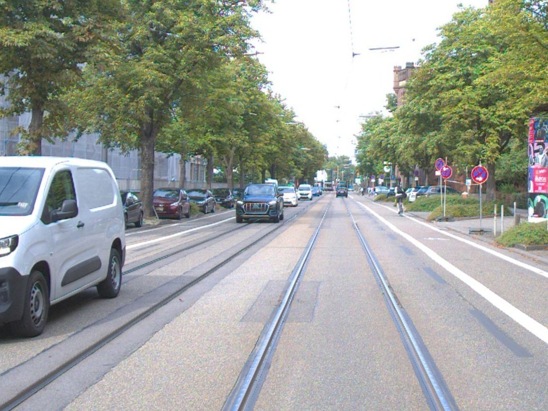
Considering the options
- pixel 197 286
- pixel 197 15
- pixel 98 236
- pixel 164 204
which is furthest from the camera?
pixel 164 204

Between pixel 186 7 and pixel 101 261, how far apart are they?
2973 cm

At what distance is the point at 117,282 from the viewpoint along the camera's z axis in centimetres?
1213

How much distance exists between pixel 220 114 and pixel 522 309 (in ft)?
127

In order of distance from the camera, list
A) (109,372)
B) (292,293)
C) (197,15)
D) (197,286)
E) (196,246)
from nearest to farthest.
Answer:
(109,372)
(292,293)
(197,286)
(196,246)
(197,15)

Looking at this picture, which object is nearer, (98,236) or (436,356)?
(436,356)

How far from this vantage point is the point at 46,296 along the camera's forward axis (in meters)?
8.91

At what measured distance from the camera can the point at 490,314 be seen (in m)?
10.3

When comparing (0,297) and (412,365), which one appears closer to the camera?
(412,365)

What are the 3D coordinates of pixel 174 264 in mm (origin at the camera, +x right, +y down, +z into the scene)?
(-1937, 1100, 16641)

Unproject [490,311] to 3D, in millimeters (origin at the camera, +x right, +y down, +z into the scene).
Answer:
(2739, 1283, 10490)

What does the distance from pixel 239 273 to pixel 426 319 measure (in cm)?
581

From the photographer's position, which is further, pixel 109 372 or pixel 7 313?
pixel 7 313

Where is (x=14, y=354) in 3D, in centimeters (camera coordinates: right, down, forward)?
(-234, 129, 787)

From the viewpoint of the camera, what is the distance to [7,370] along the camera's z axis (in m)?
7.19

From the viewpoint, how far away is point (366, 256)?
18.7 m

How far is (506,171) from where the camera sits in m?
59.4

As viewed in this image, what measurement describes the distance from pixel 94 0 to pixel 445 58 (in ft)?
76.9

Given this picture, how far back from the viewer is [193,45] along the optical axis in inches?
1363

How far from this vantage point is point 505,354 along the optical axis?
7643 millimetres

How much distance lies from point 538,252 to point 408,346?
13300 mm

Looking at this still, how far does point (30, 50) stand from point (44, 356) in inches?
625

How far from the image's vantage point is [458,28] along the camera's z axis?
145 ft
